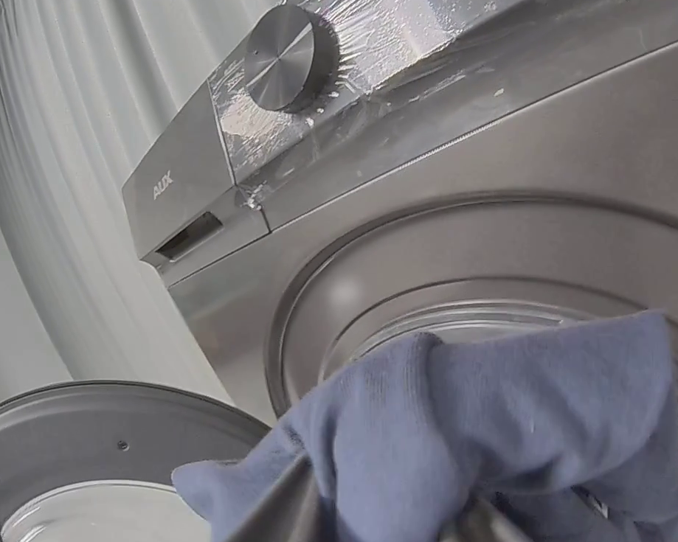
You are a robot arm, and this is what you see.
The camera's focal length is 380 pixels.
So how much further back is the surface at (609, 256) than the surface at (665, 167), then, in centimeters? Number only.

3.4

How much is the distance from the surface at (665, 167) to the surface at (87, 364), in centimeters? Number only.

340.0

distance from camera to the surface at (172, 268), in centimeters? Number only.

38.0

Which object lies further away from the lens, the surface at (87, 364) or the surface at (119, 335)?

surface at (87, 364)

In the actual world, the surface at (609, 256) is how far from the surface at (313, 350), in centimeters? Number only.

23.0

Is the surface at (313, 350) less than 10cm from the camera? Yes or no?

no

